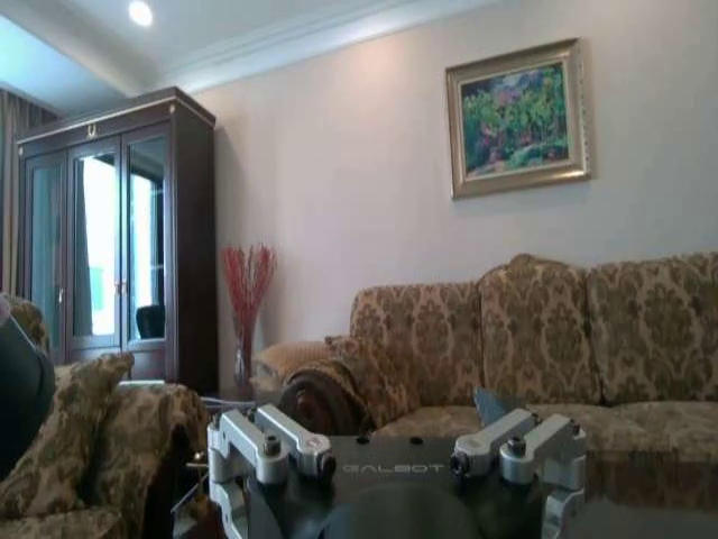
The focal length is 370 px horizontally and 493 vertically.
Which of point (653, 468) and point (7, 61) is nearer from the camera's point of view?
point (653, 468)

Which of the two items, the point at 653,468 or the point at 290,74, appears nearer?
the point at 653,468

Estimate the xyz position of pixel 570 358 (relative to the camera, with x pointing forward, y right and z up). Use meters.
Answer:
(1.739, 0.993, -0.308)

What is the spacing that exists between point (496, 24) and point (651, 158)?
1071 mm

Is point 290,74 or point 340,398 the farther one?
point 290,74

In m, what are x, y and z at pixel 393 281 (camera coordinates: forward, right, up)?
(2.358, 0.189, -0.037)

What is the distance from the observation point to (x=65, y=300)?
259.0cm

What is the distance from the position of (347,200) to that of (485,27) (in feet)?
3.956

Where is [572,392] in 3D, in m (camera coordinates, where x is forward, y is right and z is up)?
(1.695, 0.979, -0.419)

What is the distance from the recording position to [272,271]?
2591 mm

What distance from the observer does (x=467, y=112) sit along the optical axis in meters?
2.284

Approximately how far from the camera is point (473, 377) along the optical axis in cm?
184.3

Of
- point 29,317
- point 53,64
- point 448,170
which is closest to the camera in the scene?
point 29,317

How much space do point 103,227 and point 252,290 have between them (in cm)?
113.7

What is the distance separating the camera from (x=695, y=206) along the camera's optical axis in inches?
75.38

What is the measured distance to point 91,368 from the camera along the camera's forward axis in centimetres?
111.8

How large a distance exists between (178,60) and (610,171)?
124.16 inches

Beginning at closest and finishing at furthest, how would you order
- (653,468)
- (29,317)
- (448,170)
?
(653,468)
(29,317)
(448,170)

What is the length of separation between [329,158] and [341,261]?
0.551 meters

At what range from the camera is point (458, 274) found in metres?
2.247

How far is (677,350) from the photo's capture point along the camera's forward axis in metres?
1.596

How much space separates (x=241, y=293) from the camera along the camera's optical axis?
2.470m

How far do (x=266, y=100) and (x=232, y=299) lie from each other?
1.146 meters
